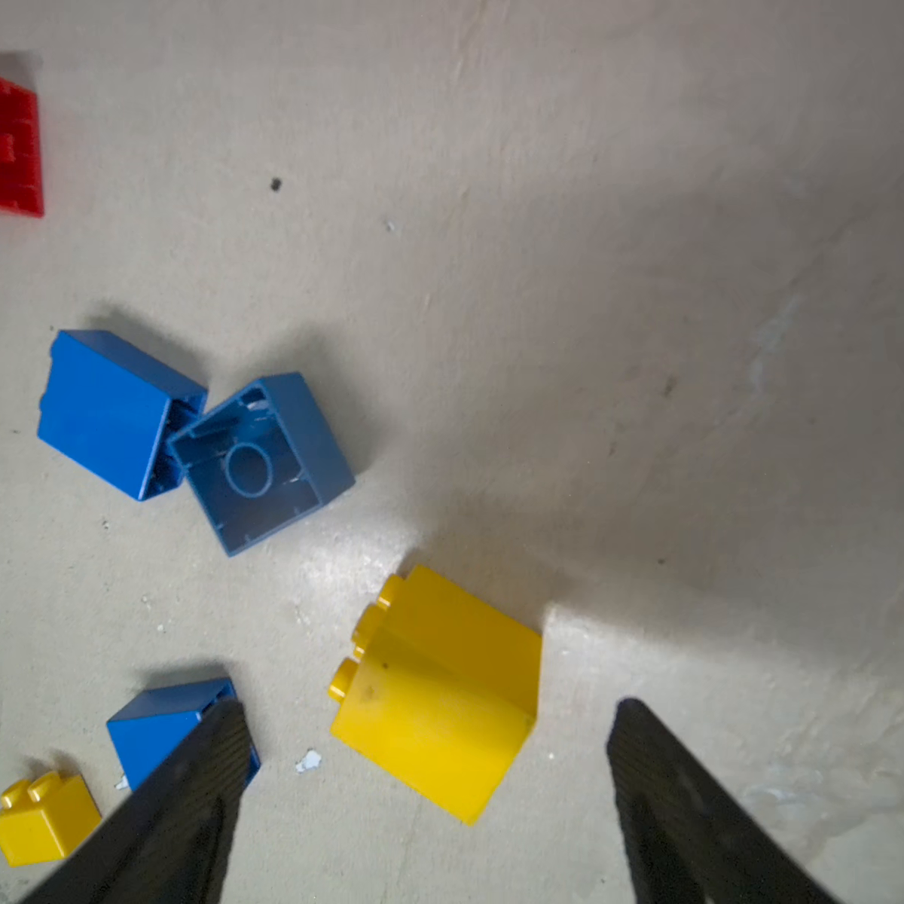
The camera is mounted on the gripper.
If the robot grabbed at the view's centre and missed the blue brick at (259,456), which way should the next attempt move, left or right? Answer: left
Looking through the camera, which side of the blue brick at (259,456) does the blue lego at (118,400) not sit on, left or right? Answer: right
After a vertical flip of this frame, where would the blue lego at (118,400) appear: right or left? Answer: left
